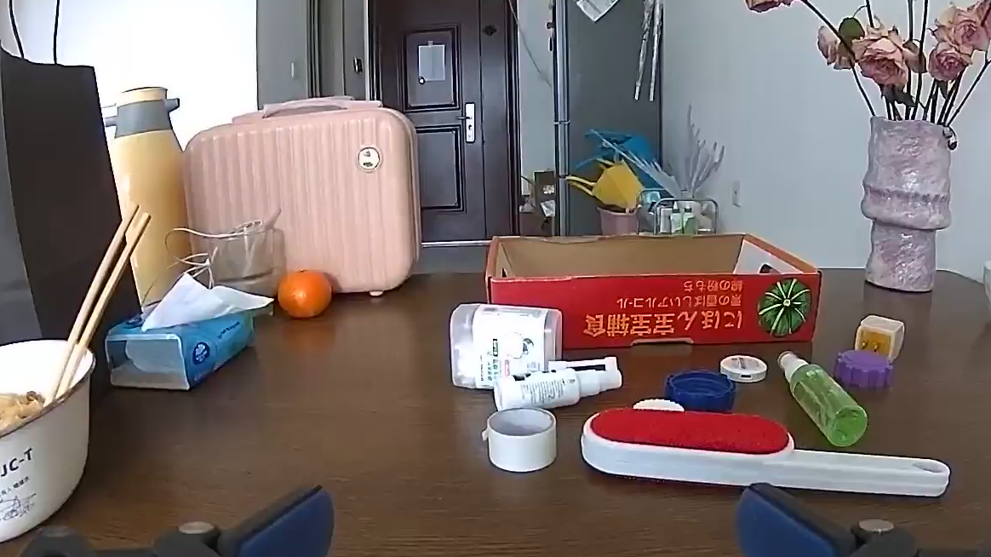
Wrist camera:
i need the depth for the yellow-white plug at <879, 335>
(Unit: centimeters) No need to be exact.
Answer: Approx. 54 centimeters.
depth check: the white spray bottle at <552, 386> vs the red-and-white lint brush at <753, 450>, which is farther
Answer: The white spray bottle.
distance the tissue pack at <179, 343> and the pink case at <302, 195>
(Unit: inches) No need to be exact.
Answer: Approx. 12 inches.
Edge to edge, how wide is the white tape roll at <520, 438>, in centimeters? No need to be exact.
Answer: Approx. 4 centimeters.
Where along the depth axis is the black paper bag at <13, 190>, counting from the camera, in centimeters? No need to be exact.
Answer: Approx. 35 centimeters.
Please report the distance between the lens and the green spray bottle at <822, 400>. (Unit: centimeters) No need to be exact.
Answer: Approx. 42 centimeters.
